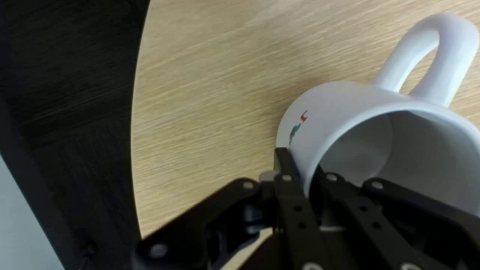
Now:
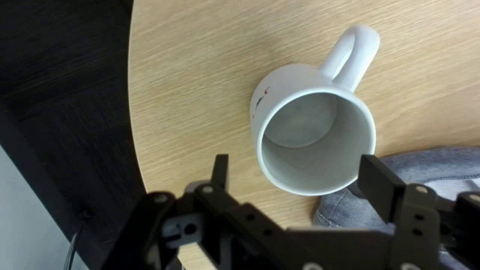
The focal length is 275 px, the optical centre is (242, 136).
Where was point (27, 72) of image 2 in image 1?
[45, 101]
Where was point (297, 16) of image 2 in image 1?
[342, 50]
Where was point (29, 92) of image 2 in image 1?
[45, 120]
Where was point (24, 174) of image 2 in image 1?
[31, 205]
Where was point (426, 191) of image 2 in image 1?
on the gripper
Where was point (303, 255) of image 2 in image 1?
on the gripper
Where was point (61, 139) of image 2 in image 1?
[72, 169]
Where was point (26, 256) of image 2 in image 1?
out of view
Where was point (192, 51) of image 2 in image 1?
[210, 90]
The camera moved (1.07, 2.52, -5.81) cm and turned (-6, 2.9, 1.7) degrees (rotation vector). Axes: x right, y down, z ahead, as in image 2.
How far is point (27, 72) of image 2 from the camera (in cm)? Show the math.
Same point in image 1: (45, 101)
Lens distortion: small
Corrected for the turn = (45, 101) rotated by (6, -2.9, -1.7) degrees = (18, 76)
Shift in x = 18 - 27 = -9 px, too small to triangulate
Depth: about 105.7 cm
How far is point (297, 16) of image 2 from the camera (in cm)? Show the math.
Same point in image 1: (342, 50)
Lens distortion: small
Corrected for the turn = (342, 50) rotated by (6, -2.9, -1.7) degrees = (327, 16)
Shift in x = 327 - 297 = 30 px
Pixels from centre = 327 - 242 = 85 px
Depth = (focal length * move right - pixels from centre * move ahead) / shift = (275 * 1.07 - 85 * (-5.81)) / 30 = (294.25 - (-493.85)) / 30 = 788.1 / 30 = 26.3 cm
